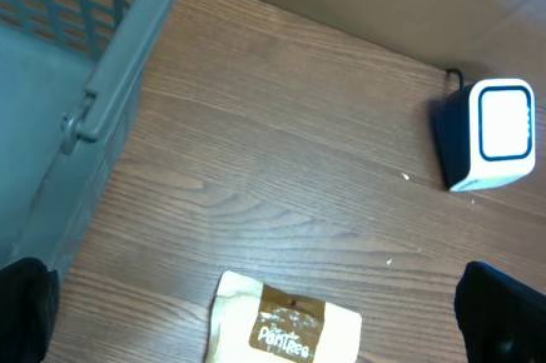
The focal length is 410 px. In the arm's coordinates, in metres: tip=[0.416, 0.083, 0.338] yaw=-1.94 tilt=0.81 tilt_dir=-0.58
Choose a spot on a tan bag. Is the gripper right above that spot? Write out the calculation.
Tan bag: at (274, 326)
Going straight down, the gripper lands at: (173, 278)
Gap right in the picture ~ 0.103 m
Gap up in the picture ~ -0.045 m
Picture right, in the arm's axes = (cos(yaw), sin(yaw)) = (cos(-1.94), sin(-1.94)) = (-0.361, -0.933)
Picture up, in the arm's axes = (-sin(yaw), cos(yaw)) = (0.933, -0.361)
Move = gap right * picture right + gap up * picture up = 0.103 * (-0.361, -0.933) + (-0.045) * (0.933, -0.361) = (-0.079, -0.080) m
Goal = tip + move = (0.416, 0.083) + (-0.079, -0.080) = (0.337, 0.003) m
Length of the move = sqrt((-0.079)**2 + (-0.080)**2) = 0.112 m
Lined up (within 0.02 m)? 0.112 >= 0.02, so no
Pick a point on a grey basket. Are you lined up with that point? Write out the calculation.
Grey basket: at (8, 5)
Going straight down, the gripper lands at: (173, 278)
Gap right in the picture ~ -0.186 m
Gap up in the picture ~ 0.259 m
Picture right, in the arm's axes = (cos(yaw), sin(yaw)) = (cos(-1.94), sin(-1.94)) = (-0.361, -0.933)
Picture up, in the arm's axes = (-sin(yaw), cos(yaw)) = (0.933, -0.361)
Move = gap right * picture right + gap up * picture up = -0.186 * (-0.361, -0.933) + 0.259 * (0.933, -0.361) = (0.309, 0.080) m
Goal = tip + move = (0.416, 0.083) + (0.309, 0.080) = (0.725, 0.163) m
Length of the move = sqrt(0.309**2 + 0.080**2) = 0.319 m
Lined up (within 0.02 m)? 0.319 >= 0.02, so no
